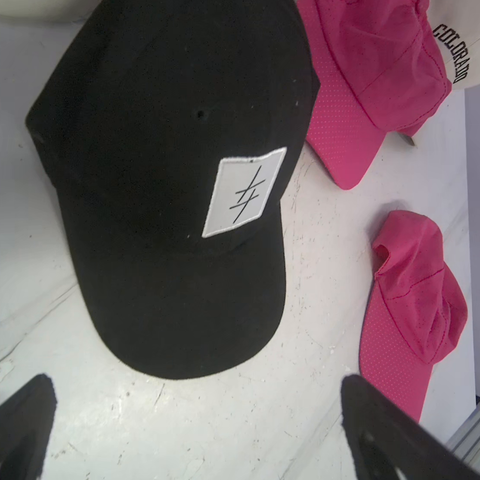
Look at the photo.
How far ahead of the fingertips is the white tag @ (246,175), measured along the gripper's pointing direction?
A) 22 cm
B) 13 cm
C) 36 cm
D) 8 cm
D)
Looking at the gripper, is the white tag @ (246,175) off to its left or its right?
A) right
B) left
A)
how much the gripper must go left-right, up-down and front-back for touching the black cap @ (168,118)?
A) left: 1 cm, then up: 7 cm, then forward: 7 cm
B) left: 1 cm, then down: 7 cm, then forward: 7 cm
A)
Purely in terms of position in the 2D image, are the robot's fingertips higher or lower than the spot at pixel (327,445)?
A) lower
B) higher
B)
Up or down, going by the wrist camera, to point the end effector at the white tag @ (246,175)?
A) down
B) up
B)
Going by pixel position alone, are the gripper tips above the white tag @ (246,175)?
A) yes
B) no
B)
